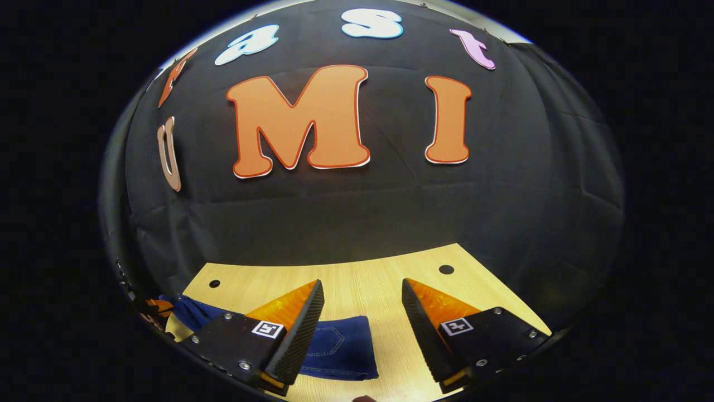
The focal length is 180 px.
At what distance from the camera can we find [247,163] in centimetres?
38.5

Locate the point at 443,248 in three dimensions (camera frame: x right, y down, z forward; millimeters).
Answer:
(347, 198, 645)

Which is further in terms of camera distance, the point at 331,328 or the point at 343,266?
the point at 343,266

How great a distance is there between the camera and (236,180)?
0.402 metres

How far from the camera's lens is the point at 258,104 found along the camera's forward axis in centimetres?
31.4

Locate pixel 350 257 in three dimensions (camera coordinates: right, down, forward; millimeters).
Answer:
(-25, 200, 590)

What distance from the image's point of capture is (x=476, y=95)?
35.7 centimetres

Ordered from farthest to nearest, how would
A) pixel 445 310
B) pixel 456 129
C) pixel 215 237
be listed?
1. pixel 215 237
2. pixel 456 129
3. pixel 445 310

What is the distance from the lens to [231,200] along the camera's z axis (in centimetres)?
42.6

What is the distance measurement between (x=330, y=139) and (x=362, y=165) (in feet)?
0.350

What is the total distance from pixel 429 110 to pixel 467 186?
1.006ft

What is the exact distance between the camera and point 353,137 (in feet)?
1.296

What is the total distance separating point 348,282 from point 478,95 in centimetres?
79.1

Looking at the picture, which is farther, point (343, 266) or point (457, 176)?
point (343, 266)

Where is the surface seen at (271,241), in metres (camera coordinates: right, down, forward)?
(-0.278, 0.130, 0.515)

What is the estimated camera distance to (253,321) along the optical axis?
65 millimetres

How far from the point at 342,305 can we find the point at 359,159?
43.2 cm

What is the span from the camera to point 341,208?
1.603 ft

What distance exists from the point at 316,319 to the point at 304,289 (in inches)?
1.20

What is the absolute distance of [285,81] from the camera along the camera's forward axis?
11.77 inches

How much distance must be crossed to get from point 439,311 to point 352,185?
40.3cm

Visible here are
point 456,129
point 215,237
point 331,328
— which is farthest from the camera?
point 215,237

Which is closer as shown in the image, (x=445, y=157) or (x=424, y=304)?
(x=424, y=304)
